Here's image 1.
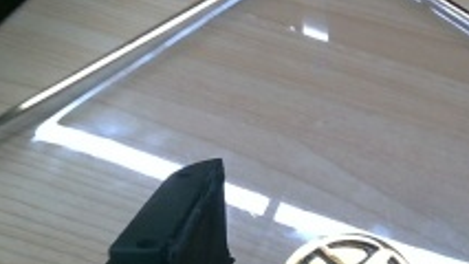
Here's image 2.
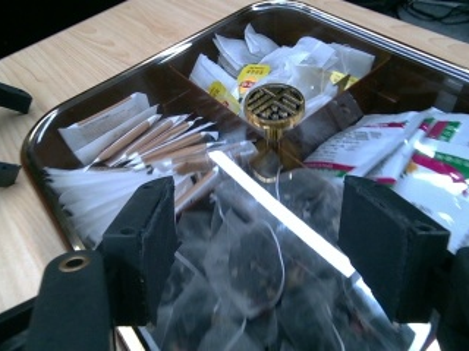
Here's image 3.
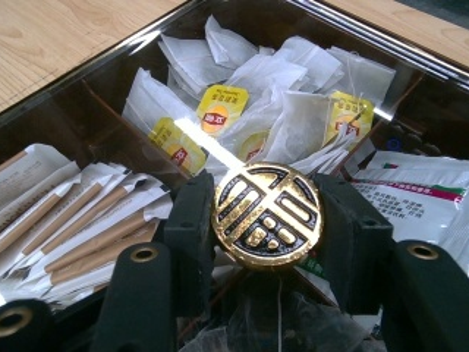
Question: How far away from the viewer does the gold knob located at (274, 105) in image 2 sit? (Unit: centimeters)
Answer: roughly 16.9 centimeters

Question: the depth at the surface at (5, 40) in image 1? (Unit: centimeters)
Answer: roughly 20.7 centimeters

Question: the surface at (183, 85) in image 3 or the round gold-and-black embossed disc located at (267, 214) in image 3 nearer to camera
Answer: the round gold-and-black embossed disc located at (267, 214) in image 3

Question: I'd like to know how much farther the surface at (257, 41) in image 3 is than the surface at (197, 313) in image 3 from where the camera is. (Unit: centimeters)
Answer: roughly 13.9 centimeters

